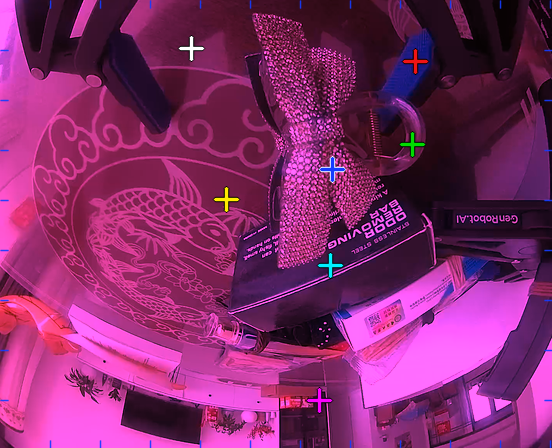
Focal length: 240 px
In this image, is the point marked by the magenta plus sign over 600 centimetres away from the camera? no
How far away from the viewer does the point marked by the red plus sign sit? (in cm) 5.7
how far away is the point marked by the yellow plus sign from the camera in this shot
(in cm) 14.1
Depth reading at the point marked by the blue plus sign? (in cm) 6.7
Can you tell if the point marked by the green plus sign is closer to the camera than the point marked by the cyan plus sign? yes
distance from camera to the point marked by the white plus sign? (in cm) 8.4
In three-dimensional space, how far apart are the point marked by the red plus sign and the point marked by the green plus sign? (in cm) 3.2
